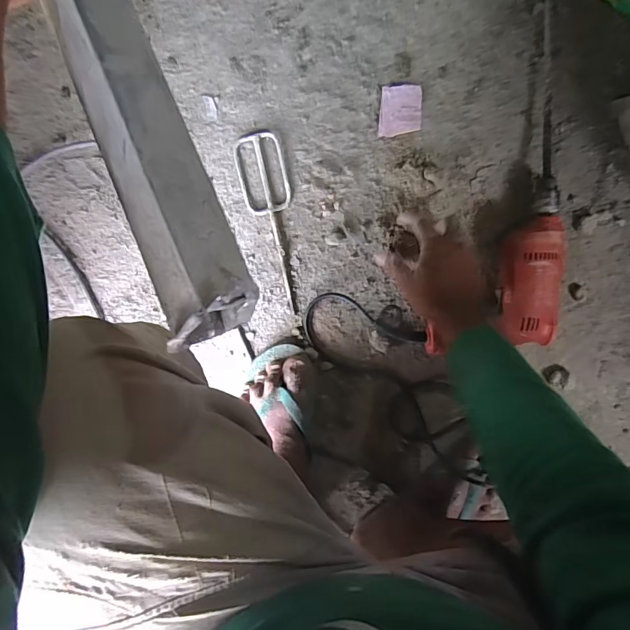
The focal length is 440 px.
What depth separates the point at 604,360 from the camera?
633mm

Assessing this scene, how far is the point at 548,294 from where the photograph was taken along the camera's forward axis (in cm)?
55.9

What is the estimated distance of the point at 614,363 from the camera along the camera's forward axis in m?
0.63

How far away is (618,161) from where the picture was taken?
592mm

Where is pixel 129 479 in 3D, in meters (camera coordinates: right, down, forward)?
(-0.096, 0.085, 0.227)

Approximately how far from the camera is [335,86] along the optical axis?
58.1 cm

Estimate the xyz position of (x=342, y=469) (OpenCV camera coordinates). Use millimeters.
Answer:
(41, 228, 644)

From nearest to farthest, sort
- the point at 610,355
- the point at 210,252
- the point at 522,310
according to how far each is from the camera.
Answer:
1. the point at 210,252
2. the point at 522,310
3. the point at 610,355

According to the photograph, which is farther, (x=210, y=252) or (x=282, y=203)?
(x=282, y=203)

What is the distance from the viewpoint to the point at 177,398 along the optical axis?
250mm

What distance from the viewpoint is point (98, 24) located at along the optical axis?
0.569 feet

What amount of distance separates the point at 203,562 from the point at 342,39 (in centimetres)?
60.2

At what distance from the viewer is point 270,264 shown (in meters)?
0.61

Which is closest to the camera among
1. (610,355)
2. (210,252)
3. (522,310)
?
(210,252)

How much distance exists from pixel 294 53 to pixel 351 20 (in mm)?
84

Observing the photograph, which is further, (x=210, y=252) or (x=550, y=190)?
(x=550, y=190)

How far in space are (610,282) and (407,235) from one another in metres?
0.30

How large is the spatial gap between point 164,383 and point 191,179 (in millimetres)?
126

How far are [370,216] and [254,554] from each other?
44.3 centimetres

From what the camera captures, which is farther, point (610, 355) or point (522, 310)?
point (610, 355)

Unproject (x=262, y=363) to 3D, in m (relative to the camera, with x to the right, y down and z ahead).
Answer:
(-0.071, 0.066, 0.598)

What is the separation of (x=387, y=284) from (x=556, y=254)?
0.707 ft

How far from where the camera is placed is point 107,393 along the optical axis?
22.8 centimetres
